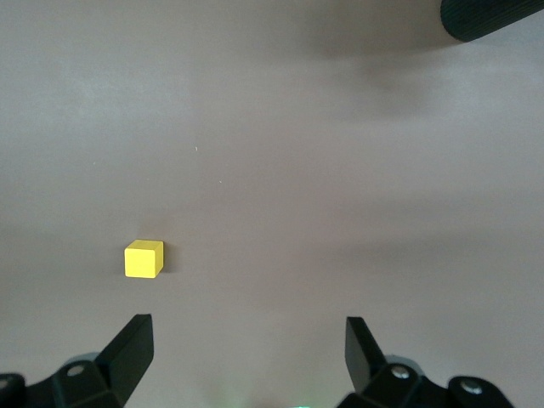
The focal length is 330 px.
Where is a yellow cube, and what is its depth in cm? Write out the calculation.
Position in the image: (144, 255)
Endpoints: (125, 258), (162, 258)
Size in pixels = 162 − 125 = 37 px
Real size ≈ 5.9 cm
Distance = focal length × real size / size in pixels = 330 × 5.9 / 37 = 52.6 cm
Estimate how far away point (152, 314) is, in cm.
60.7
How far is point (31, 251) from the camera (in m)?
0.58
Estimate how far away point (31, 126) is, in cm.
53.5
